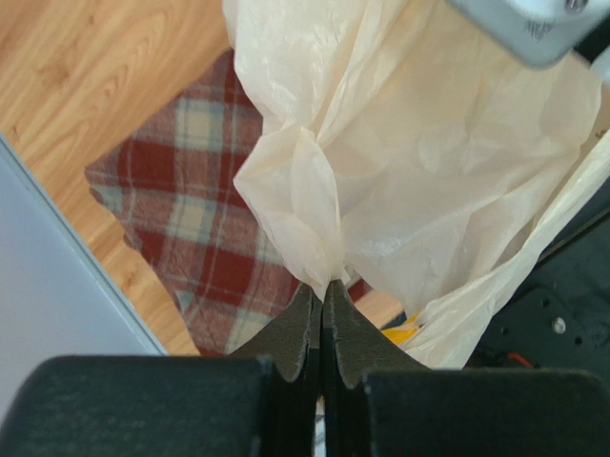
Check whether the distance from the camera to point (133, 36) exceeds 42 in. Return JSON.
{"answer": false}
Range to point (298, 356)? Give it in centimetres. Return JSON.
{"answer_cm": 7.8}
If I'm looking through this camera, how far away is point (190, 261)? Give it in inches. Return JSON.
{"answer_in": 15.7}
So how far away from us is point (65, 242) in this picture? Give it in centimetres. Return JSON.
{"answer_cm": 51.6}
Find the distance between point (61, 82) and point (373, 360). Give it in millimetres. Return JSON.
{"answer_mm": 513}
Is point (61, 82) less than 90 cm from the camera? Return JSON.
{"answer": true}
